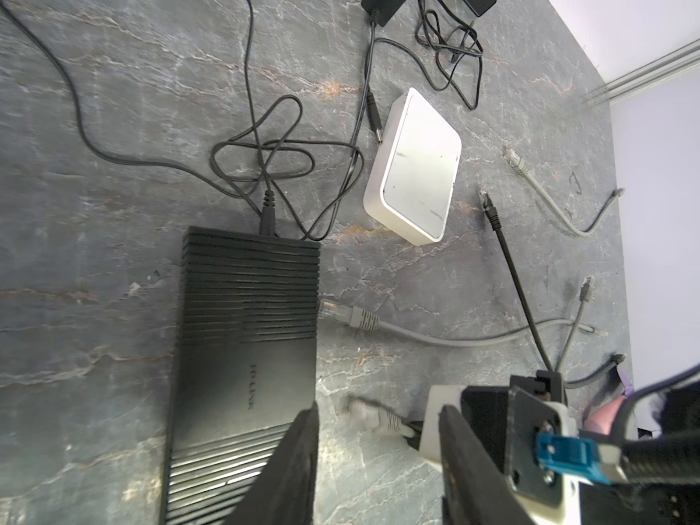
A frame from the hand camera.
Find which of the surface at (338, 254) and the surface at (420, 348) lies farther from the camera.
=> the surface at (420, 348)
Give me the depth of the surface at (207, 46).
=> 17.7 cm
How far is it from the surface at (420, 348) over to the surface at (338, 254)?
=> 10.3 cm
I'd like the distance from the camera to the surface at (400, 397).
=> 22.7 cm
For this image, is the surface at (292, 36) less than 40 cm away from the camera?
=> yes
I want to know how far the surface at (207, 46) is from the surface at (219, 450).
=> 20.1 cm
